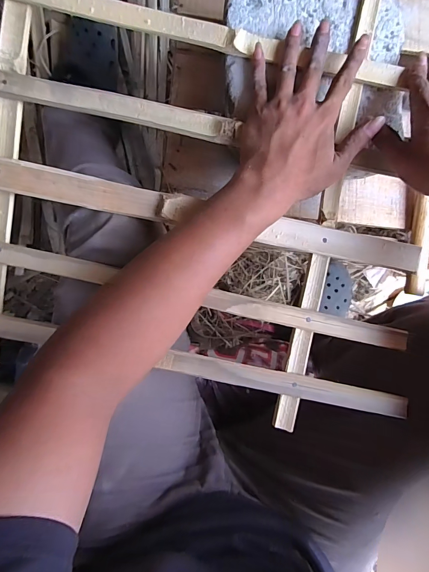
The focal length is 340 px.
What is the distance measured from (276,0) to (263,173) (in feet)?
0.657

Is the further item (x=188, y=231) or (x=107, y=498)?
(x=107, y=498)

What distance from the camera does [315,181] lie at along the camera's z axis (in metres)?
0.322

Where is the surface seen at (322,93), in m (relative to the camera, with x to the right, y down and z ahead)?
(0.111, -0.196, 0.324)

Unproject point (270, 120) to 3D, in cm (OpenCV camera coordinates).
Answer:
(5.4, -15.8, 30.8)

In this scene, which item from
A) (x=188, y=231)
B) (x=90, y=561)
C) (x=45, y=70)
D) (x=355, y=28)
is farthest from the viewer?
(x=45, y=70)

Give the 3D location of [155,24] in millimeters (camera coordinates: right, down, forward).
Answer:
(-59, -269, 331)

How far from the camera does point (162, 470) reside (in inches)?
15.86

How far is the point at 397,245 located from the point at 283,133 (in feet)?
0.531

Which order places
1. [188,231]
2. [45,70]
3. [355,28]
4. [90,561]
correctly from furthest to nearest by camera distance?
[45,70] → [90,561] → [355,28] → [188,231]

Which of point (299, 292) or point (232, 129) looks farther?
point (299, 292)

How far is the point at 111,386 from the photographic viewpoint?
10.37 inches

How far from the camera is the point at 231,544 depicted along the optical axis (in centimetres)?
34.0

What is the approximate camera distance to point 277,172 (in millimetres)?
300

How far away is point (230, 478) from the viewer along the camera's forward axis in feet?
1.389

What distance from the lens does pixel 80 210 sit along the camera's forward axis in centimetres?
36.4

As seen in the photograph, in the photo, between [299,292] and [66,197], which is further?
[299,292]

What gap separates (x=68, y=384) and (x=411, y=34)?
58.0cm

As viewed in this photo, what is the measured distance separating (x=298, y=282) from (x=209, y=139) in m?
0.492

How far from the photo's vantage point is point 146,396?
1.331 feet

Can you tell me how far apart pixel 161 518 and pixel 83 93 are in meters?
0.443

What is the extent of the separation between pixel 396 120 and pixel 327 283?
42.0 centimetres

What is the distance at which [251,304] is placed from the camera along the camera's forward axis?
346 millimetres
